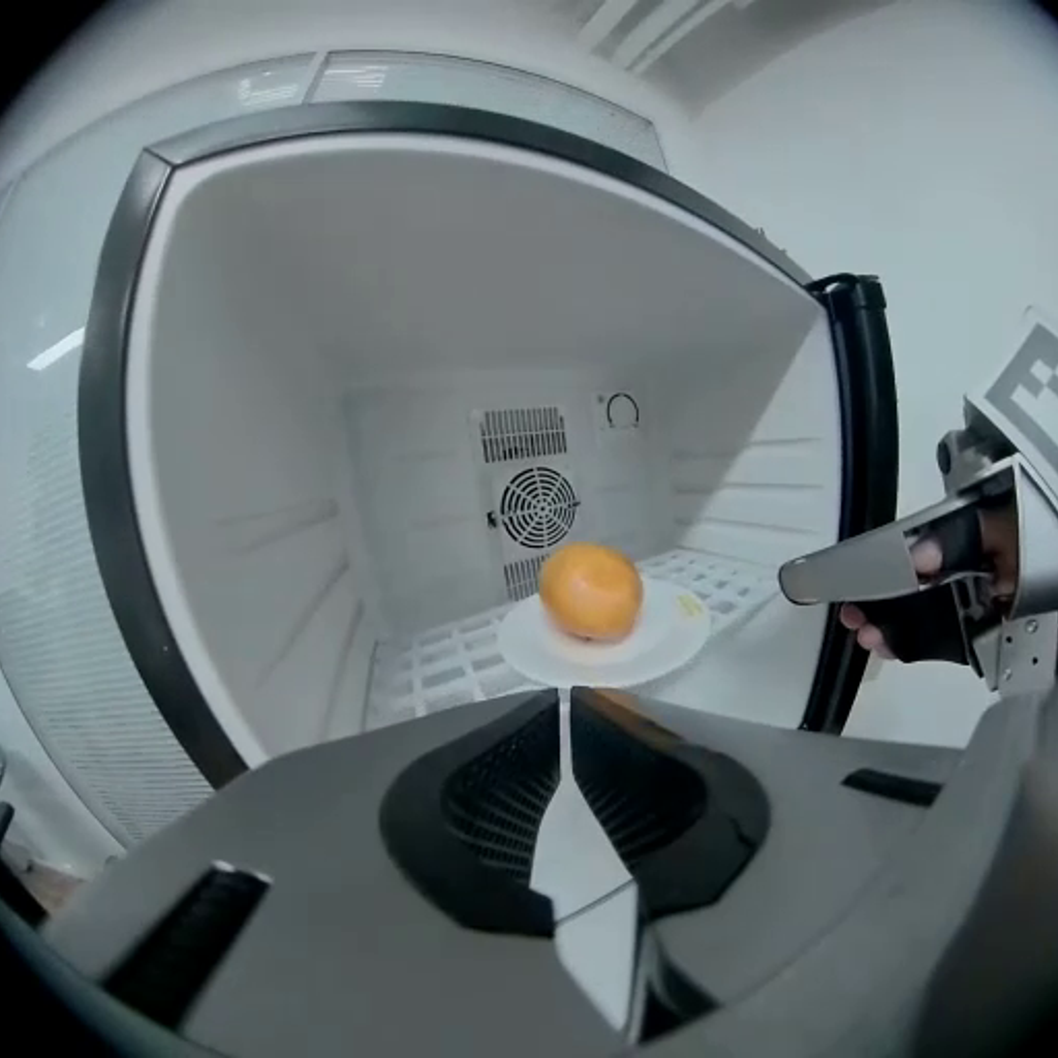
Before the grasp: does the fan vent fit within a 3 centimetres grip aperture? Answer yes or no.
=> no
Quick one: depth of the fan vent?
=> Somewhere near 30.0 centimetres.
